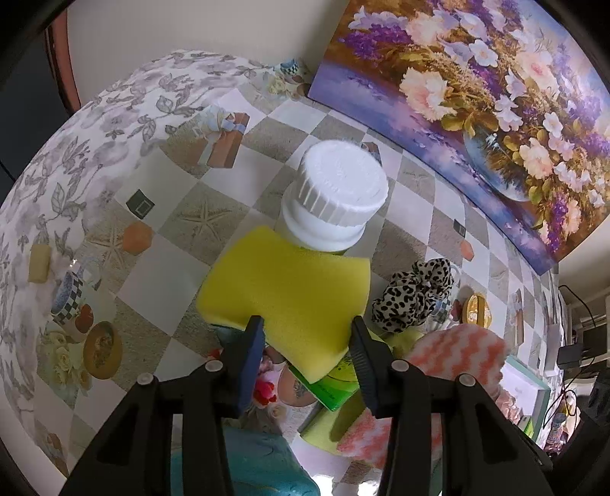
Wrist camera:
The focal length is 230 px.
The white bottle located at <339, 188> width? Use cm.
4.3

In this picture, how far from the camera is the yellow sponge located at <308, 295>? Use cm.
12.6

